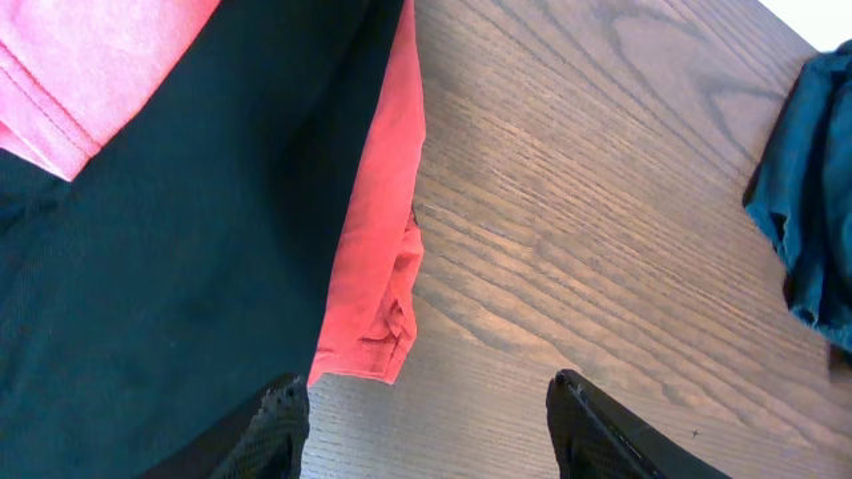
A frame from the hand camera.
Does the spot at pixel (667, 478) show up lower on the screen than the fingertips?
yes
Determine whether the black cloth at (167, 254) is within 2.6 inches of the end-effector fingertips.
no
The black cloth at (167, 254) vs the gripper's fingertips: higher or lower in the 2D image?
higher
